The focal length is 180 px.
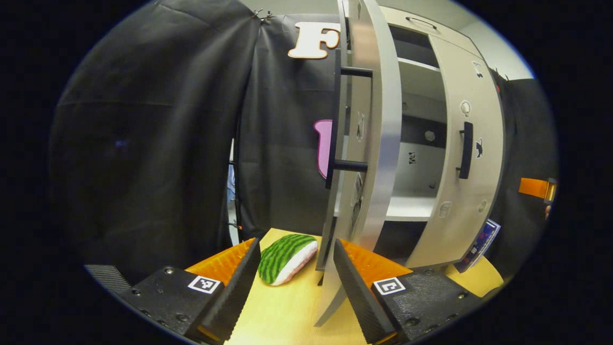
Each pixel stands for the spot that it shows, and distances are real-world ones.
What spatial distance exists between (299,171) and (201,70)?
1.812 ft

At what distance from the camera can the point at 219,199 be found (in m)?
0.57

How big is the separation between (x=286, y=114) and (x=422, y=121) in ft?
1.76

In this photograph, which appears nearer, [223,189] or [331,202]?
[331,202]

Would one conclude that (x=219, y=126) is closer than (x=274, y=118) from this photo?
Yes

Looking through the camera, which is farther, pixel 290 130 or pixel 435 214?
pixel 290 130

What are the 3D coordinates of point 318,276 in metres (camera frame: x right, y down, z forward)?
(0.042, 0.378, 0.462)

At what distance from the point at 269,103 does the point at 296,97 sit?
0.11 m

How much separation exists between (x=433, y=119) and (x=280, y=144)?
629 millimetres

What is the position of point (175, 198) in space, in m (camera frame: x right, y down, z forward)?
(-0.363, 0.088, 0.373)

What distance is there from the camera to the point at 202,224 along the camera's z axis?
1.622 feet

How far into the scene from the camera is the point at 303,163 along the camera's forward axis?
687mm

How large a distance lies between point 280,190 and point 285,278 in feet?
1.39

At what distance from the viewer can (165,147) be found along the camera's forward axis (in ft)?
1.06

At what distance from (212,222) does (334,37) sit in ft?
3.25

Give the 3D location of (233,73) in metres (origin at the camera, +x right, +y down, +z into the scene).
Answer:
(-0.255, -0.397, 0.475)

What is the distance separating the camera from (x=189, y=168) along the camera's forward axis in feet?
1.36

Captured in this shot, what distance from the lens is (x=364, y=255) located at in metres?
0.11

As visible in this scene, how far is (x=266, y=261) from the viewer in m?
0.44

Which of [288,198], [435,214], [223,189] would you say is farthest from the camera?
[288,198]

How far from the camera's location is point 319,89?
1.981ft

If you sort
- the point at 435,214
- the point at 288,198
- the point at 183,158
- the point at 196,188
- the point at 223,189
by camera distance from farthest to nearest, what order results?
the point at 288,198 → the point at 223,189 → the point at 196,188 → the point at 183,158 → the point at 435,214

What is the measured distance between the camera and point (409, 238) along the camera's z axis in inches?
19.56
